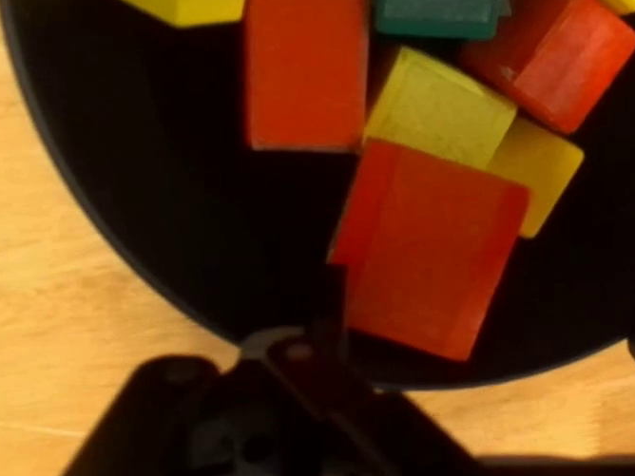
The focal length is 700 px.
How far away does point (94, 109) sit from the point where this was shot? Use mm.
145
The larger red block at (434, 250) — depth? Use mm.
160
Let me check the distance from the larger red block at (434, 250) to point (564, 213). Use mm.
52
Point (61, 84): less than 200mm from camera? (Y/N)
Y
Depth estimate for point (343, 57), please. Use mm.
154
